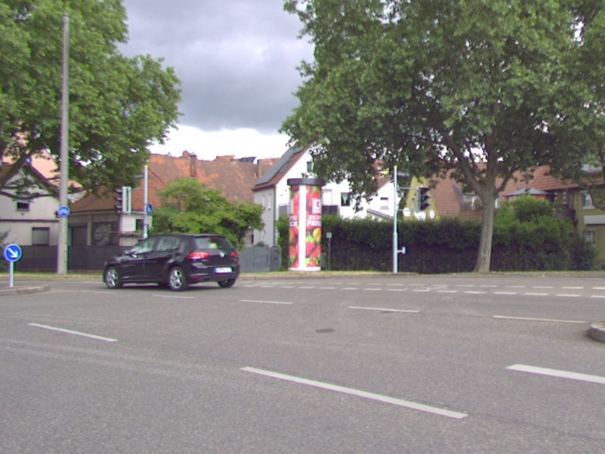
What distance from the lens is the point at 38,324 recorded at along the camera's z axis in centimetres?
1144

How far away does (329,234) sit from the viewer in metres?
39.5

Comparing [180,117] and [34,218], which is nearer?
[180,117]

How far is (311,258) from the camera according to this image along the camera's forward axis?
91.8ft

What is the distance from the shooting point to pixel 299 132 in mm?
29568

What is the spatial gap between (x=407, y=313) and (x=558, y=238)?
2934 centimetres

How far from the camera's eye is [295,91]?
30.1 meters

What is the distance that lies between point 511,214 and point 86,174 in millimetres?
26719

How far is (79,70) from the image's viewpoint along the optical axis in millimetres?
33381

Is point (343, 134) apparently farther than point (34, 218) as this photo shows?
No

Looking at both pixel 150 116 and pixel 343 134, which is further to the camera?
pixel 150 116

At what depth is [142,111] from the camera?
3592 centimetres

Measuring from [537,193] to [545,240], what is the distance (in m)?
13.2

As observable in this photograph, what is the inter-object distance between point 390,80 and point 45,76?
741 inches

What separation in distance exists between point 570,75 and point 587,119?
2.34 metres

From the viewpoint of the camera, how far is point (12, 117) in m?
33.8

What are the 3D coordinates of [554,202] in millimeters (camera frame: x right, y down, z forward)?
(20360, -1902, 50260)

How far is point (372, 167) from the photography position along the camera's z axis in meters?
30.6

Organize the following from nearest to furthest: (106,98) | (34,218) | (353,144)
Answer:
(353,144) < (106,98) < (34,218)

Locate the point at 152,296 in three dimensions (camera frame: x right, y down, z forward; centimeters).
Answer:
(-337, 153, 1602)

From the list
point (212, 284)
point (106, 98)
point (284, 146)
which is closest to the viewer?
point (212, 284)

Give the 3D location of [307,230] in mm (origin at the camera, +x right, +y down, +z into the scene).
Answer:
(262, 138, 27916)

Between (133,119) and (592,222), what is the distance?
32.1 meters
